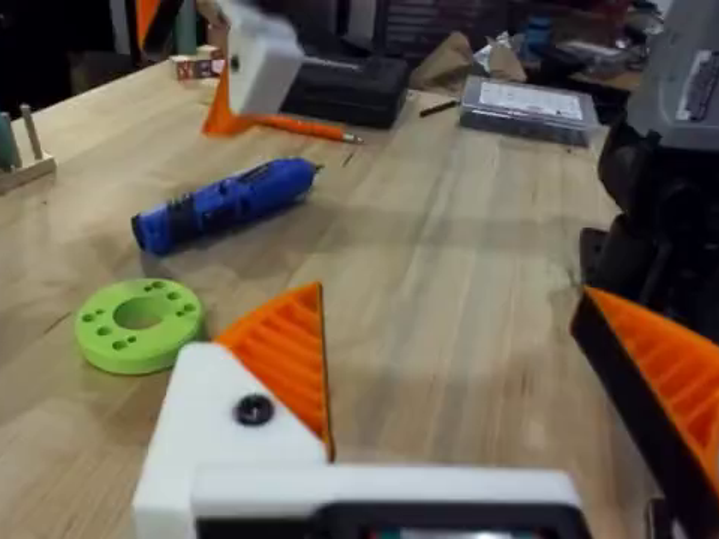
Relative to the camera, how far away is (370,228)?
1.836 feet

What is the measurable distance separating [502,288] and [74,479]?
366mm

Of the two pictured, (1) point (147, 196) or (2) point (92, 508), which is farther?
(1) point (147, 196)

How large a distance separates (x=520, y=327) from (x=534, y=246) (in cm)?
13.8

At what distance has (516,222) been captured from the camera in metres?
0.603

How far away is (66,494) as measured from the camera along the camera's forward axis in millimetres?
288

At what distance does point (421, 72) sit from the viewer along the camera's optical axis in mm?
1142

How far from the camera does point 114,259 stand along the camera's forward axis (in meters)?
0.465

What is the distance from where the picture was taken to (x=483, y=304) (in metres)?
0.474

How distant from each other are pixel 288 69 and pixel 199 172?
0.301 m

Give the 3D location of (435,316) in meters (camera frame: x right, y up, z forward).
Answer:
(0.062, -0.039, 0.453)

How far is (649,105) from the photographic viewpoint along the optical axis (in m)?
0.386

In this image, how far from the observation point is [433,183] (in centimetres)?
66.3

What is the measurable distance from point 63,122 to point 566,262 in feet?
2.096

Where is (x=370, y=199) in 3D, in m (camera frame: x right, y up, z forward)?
(0.012, 0.077, 0.609)

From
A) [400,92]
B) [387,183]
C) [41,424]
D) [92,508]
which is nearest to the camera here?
[92,508]

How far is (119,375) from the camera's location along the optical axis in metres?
0.361

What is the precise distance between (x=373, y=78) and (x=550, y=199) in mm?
308

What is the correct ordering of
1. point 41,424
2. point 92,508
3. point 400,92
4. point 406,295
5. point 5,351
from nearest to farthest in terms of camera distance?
1. point 92,508
2. point 41,424
3. point 5,351
4. point 406,295
5. point 400,92

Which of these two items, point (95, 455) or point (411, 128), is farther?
point (411, 128)

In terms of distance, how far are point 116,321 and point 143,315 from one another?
0.022 meters

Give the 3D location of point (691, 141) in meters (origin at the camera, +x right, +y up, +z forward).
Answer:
(0.218, 0.084, 0.375)

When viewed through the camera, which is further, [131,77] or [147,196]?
[131,77]
